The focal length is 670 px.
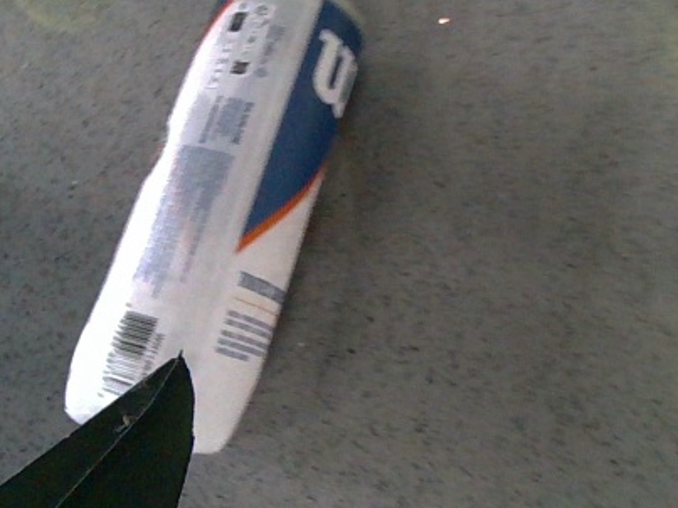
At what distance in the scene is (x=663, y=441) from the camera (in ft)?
0.867

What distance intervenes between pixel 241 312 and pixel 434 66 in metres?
0.171

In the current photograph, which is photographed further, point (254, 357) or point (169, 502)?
point (254, 357)

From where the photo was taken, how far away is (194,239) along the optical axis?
10.93 inches

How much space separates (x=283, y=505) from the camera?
30.0 cm

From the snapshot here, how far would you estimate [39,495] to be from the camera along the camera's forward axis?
74mm

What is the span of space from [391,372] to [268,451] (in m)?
0.066

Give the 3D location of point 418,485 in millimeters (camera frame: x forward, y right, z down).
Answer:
(287, 34, 99)

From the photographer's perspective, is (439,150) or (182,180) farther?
(439,150)

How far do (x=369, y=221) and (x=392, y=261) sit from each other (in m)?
0.026

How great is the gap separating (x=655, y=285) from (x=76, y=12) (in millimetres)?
385

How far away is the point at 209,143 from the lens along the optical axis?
0.949 ft

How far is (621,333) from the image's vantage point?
0.283 m

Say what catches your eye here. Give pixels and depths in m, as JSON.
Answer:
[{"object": "tennis can", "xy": [229, 197], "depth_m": 0.283}]

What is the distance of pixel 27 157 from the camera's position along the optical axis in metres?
0.410

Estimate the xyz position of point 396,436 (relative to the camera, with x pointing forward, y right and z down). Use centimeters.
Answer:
(29.6, 2.6, 8.0)

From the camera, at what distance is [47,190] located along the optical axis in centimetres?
39.7

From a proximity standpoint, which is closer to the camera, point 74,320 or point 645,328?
point 645,328
